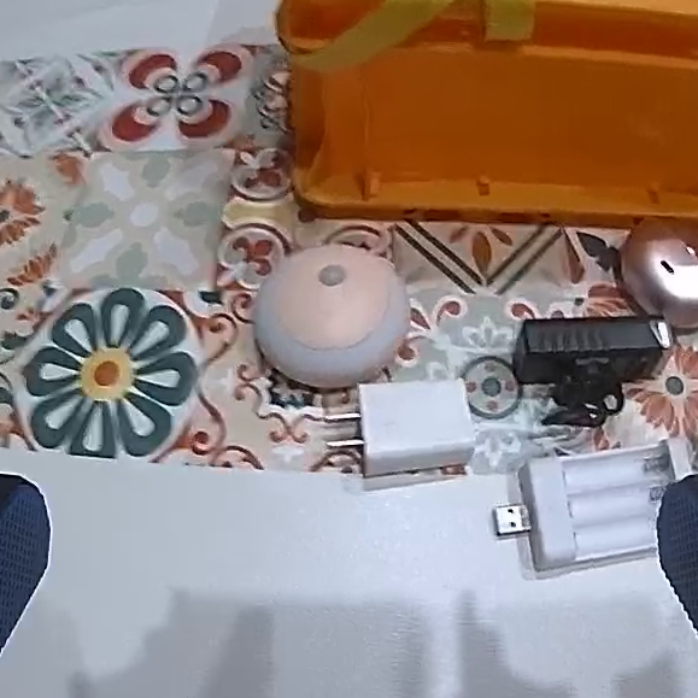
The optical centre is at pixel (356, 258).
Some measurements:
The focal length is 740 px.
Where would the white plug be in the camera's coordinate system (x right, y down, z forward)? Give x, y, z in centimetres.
(2.5, 6.6, 30.4)
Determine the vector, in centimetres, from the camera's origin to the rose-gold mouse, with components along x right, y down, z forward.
(15.8, -0.1, 33.9)
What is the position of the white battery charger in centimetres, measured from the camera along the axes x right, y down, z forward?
(10.4, 10.0, 30.0)
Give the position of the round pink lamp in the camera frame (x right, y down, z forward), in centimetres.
(-0.9, 1.9, 32.7)
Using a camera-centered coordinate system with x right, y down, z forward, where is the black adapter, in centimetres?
(10.7, 3.5, 31.7)
